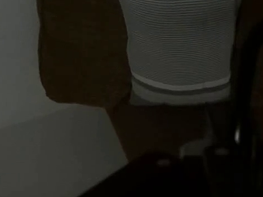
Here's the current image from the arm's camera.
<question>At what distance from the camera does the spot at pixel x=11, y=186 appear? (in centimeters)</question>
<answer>156.6</answer>
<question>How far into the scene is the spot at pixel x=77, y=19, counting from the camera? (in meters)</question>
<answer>1.075</answer>
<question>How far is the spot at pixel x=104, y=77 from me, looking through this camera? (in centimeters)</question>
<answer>118.8</answer>
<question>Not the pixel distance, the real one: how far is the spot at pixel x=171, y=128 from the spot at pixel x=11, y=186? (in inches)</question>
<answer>28.5</answer>
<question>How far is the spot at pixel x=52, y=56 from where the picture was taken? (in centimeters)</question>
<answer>121.6</answer>
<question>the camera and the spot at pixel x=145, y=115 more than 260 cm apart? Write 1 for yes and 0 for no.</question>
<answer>0</answer>
